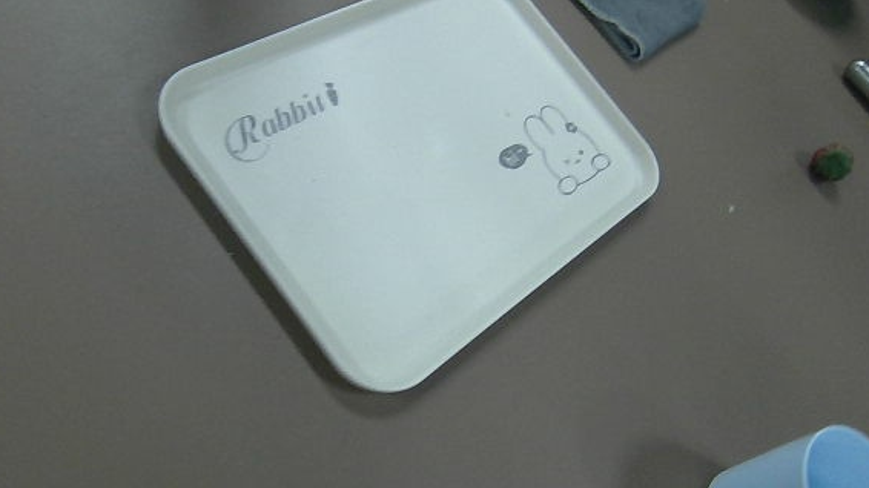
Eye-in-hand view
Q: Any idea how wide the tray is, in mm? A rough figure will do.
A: 222 mm or so.
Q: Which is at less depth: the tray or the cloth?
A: It's the tray.
